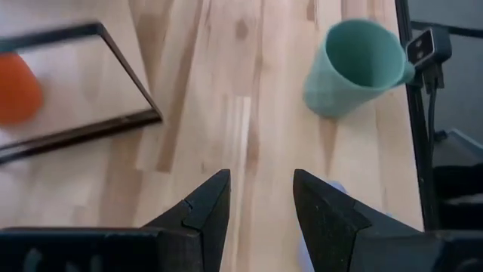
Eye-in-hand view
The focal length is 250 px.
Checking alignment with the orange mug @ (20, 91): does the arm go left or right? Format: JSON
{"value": "left"}

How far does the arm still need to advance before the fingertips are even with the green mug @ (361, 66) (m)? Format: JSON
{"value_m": 0.23}

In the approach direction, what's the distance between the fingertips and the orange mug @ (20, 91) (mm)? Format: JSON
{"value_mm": 137}

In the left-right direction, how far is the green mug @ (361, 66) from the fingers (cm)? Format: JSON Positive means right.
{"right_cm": 14}

